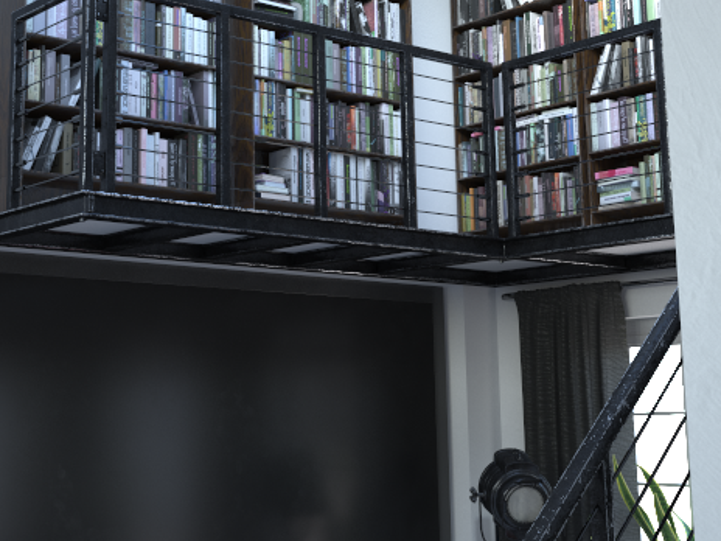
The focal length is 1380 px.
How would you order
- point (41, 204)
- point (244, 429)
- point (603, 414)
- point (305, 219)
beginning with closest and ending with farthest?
1. point (603, 414)
2. point (41, 204)
3. point (305, 219)
4. point (244, 429)

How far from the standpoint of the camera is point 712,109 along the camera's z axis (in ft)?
4.08

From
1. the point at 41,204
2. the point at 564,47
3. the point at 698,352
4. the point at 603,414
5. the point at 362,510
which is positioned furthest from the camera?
the point at 362,510

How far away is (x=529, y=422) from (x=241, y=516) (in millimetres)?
1651

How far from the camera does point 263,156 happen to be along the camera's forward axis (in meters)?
6.69

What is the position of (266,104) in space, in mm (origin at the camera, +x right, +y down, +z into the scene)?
(-438, -773, 6396)

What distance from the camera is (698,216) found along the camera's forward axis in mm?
1250

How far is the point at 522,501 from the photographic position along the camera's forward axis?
6.52 meters

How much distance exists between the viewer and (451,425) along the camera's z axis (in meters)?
7.55

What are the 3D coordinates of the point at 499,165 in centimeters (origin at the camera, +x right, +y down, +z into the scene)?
(73, -56, 736)

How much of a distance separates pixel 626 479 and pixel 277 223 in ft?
7.93

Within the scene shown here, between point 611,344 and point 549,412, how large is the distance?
0.54 m

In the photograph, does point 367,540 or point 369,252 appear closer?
point 369,252

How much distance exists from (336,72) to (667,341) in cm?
429

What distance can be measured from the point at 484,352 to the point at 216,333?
67.1 inches

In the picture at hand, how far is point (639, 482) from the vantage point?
710cm

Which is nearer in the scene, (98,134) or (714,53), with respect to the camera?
(714,53)

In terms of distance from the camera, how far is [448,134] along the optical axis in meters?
7.59

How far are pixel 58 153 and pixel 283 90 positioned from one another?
125cm

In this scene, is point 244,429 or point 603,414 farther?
point 244,429

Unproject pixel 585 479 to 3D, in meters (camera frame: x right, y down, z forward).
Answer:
(0.38, 0.35, 2.42)

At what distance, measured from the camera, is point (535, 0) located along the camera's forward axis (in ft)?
23.7

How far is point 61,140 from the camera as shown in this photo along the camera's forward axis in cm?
569
